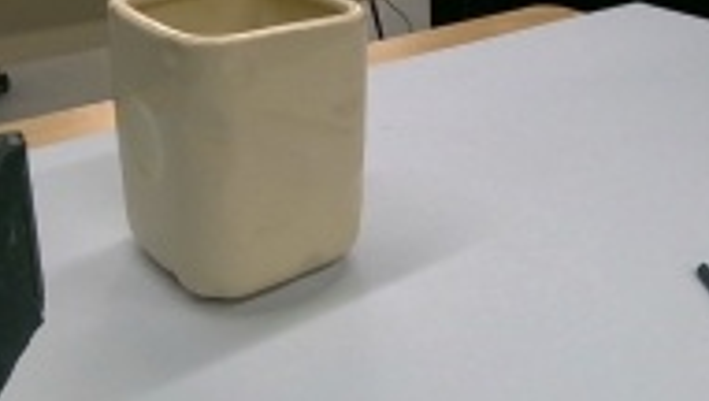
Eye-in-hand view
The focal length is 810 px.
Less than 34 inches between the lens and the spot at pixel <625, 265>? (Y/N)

Y

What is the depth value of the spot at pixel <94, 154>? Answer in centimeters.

43.1 centimeters, roughly.

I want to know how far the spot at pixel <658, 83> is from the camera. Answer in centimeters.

Roughly 55.2 centimeters from the viewpoint.

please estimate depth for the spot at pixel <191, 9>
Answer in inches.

About 12.9 inches from the camera.

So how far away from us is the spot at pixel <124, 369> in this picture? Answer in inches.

Approximately 11.1 inches.

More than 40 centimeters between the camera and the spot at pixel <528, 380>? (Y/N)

N

